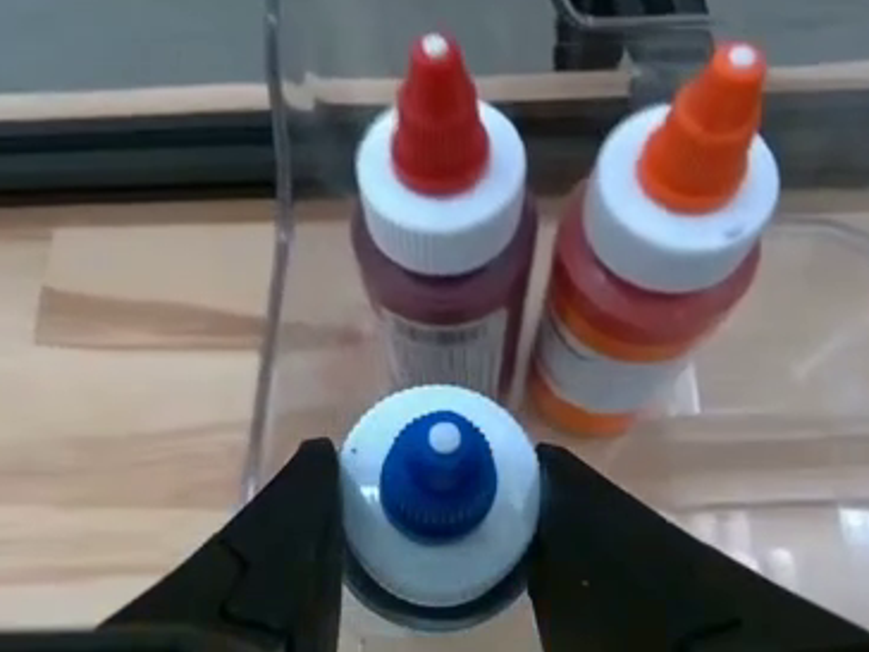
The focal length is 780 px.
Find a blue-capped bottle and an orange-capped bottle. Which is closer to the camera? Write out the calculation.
Blue-capped bottle: at (433, 493), depth ≈ 8.9 cm
Orange-capped bottle: at (660, 244), depth ≈ 11.7 cm
Comparison: 8.9 < 11.7
Closer to the camera: blue-capped bottle
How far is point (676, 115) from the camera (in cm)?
10.9
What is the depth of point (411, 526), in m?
0.090
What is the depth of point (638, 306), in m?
0.131
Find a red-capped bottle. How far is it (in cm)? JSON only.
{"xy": [442, 225], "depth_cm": 12.2}
